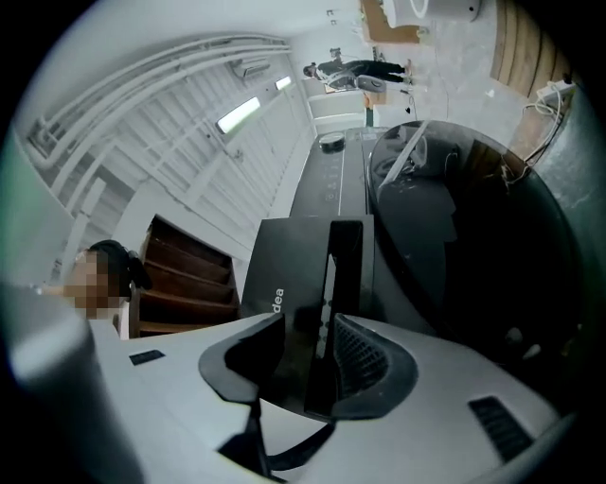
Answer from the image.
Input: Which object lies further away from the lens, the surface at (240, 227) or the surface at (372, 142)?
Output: The surface at (240, 227).
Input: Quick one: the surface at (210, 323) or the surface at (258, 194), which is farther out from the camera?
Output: The surface at (258, 194).
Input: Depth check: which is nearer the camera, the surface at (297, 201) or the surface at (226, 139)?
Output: The surface at (297, 201).
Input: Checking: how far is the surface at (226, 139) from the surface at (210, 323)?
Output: 251 cm.
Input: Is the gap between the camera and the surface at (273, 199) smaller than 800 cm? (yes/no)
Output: Yes.
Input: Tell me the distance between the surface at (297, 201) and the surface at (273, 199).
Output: 340 cm.
